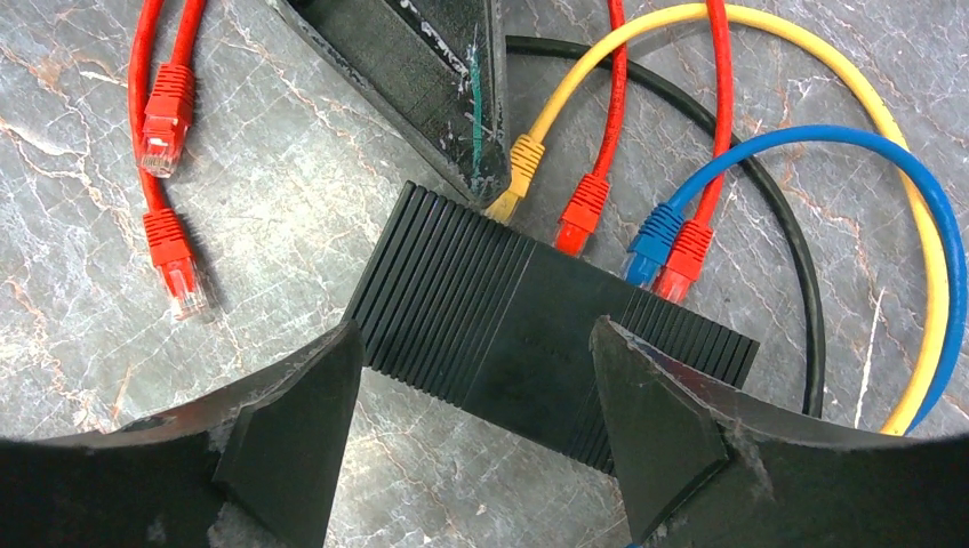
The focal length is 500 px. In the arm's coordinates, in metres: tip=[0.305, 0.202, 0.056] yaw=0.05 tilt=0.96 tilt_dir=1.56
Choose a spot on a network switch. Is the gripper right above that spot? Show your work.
Network switch: at (537, 330)
Where the gripper would land: (472, 328)
Error right in the picture: about 0.024 m
Error up in the picture: about -0.001 m
Picture right, in the arm's axes = (cos(yaw), sin(yaw)) = (cos(0.05), sin(0.05)) = (0.999, 0.050)
Picture up, in the arm's axes = (-sin(yaw), cos(yaw)) = (-0.050, 0.999)
Move = error right * picture right + error up * picture up = 0.024 * (0.999, 0.050) + (-0.001) * (-0.050, 0.999) = (0.024, 0.000) m
Goal = tip + move = (0.305, 0.202) + (0.024, 0.000) = (0.329, 0.202) m
Length of the move = sqrt(0.024^2 + 0.000^2) = 0.024 m
Lined up (within 0.02 m)? 0.024 >= 0.02, so no
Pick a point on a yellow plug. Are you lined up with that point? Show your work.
Yellow plug: at (523, 154)
Where the gripper would land: (472, 328)
Error right in the picture: about 0.020 m
Error up in the picture: about 0.064 m
Picture right, in the arm's axes = (cos(yaw), sin(yaw)) = (cos(0.05), sin(0.05)) = (0.999, 0.050)
Picture up, in the arm's axes = (-sin(yaw), cos(yaw)) = (-0.050, 0.999)
Move = error right * picture right + error up * picture up = 0.020 * (0.999, 0.050) + 0.064 * (-0.050, 0.999) = (0.017, 0.065) m
Goal = tip + move = (0.305, 0.202) + (0.017, 0.065) = (0.322, 0.267) m
Length of the move = sqrt(0.017^2 + 0.065^2) = 0.067 m
Lined up (within 0.02 m)? 0.067 >= 0.02, so no
